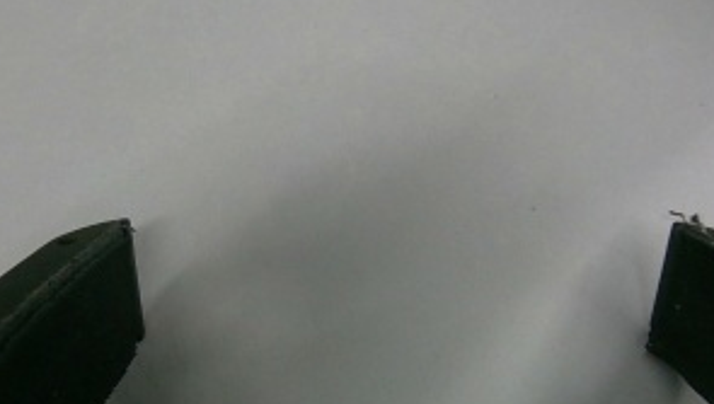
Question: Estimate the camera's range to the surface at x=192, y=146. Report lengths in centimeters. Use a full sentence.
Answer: The distance from the camera to the surface at x=192, y=146 is 12.6 cm.

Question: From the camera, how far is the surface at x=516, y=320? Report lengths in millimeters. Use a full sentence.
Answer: The range from the camera to the surface at x=516, y=320 is 110 mm.

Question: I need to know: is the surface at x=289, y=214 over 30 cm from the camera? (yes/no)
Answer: No.

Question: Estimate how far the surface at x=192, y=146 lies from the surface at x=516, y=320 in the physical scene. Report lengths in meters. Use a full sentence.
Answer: In the real scene, the surface at x=516, y=320 and the surface at x=192, y=146 are separated by 0.084 m, point to point.

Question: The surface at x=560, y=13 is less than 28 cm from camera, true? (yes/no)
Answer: Yes.

